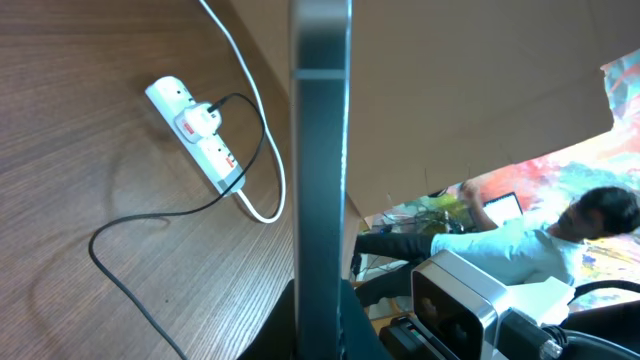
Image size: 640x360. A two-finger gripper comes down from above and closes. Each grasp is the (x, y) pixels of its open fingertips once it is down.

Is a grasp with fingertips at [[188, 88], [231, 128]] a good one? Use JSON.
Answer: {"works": true}

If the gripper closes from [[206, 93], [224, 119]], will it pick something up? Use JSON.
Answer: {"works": true}

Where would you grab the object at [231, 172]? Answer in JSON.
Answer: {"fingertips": [[198, 90], [228, 134]]}

